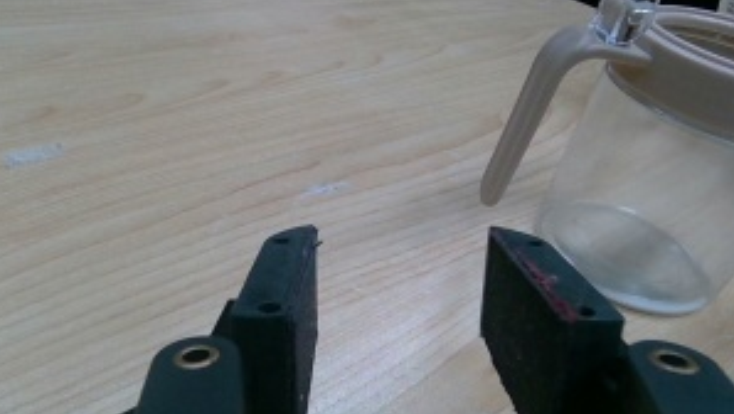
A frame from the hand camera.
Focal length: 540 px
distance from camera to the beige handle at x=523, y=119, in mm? Around 193 millimetres
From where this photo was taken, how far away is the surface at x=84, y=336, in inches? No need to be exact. Around 6 inches
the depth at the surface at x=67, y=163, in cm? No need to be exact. Around 22 centimetres
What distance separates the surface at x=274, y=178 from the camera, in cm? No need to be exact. Around 24 centimetres
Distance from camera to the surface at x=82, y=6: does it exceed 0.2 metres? Yes
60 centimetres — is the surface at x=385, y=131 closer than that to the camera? Yes
